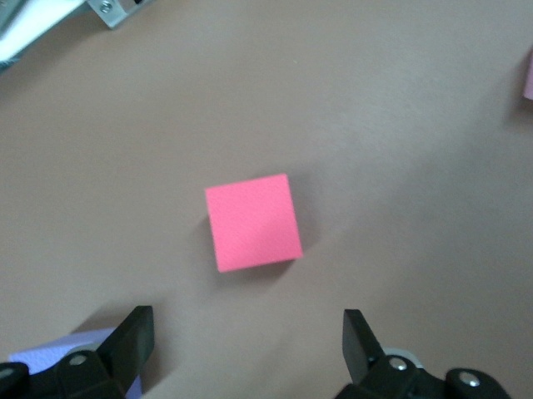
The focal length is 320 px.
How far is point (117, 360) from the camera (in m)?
0.12
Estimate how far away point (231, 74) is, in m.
0.31
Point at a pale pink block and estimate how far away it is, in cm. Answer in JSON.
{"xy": [254, 228], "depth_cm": 22.1}
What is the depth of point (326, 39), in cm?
31.0
